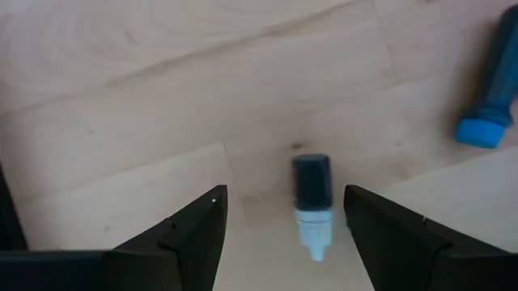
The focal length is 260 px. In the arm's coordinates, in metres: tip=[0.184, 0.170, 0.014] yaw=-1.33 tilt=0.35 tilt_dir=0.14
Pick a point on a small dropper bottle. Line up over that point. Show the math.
Small dropper bottle: at (310, 165)
Spot straight below the gripper: (279, 184)
Offset right in the image ≈ 0.012 m
Offset up in the image ≈ 0.011 m
Image right, in the arm's axes = (cos(yaw), sin(yaw)) = (cos(-1.33), sin(-1.33)) = (0.238, -0.971)
Image up, in the arm's axes = (-sin(yaw), cos(yaw)) = (0.971, 0.238)
Move = offset right × image right + offset up × image up = 0.012 × (0.238, -0.971) + 0.011 × (0.971, 0.238) = (0.014, -0.009) m
Target = tip + move = (0.184, 0.170) + (0.014, -0.009) = (0.198, 0.161) m
Distance to move = √(0.014² + (-0.009)²) = 0.017 m
Already lined up (within 0.02 m)? 0.017 < 0.02, so yes
